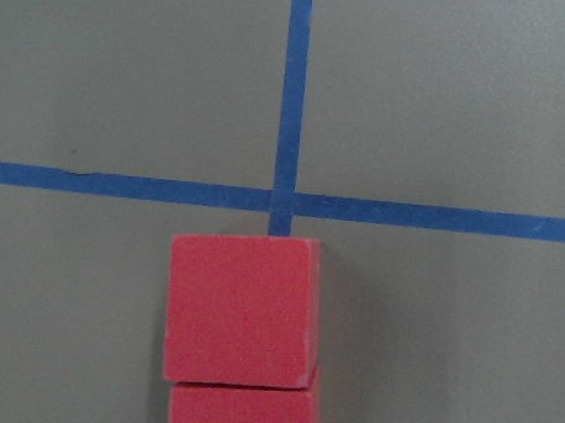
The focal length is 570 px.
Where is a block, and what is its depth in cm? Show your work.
Pixel: (241, 310)
Opposite edges: (238, 385), (247, 237)
Size in pixels = √((247 - 238)² + (385 - 237)²) = 148 px
Physical size ≈ 4.9 cm
Depth = focal length × physical size / size in pixels = 570 × 4.9 / 148 = 18.9 cm
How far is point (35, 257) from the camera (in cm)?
25.6
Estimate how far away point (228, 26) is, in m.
0.266
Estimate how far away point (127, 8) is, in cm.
27.2
